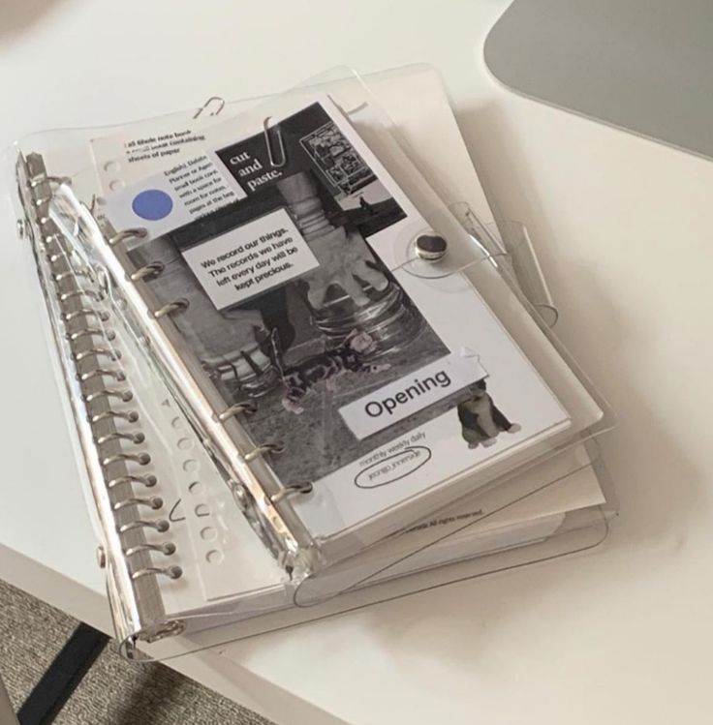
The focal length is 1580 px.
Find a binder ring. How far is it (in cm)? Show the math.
Position in the image: (159, 572)
Opposite edges: (132, 573), (182, 570)
Size in pixels = √((182 - 132)² + (573 - 570)²) = 50 px
Actual size ≈ 2.0 cm
Depth = focal length × actual size / size in pixels = 1580 × 2.0 / 50 = 63.2 cm
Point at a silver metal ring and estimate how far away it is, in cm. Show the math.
Position in the image: (151, 548)
Opposite edges: (124, 550), (174, 547)
Size in pixels = √((174 - 124)² + (550 - 547)²) = 50 px
Actual size ≈ 2.0 cm
Depth = focal length × actual size / size in pixels = 1580 × 2.0 / 50 = 63.2 cm
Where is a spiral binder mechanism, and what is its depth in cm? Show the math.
Position in the image: (103, 417)
Opposite edges: (37, 154), (157, 638)
Size in pixels = √((157 - 37)² + (638 - 154)²) = 499 px
Actual size ≈ 20.6 cm
Depth = focal length × actual size / size in pixels = 1580 × 20.6 / 499 = 65.2 cm
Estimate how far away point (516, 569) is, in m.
0.63
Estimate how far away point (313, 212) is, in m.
0.68
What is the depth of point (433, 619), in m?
0.62
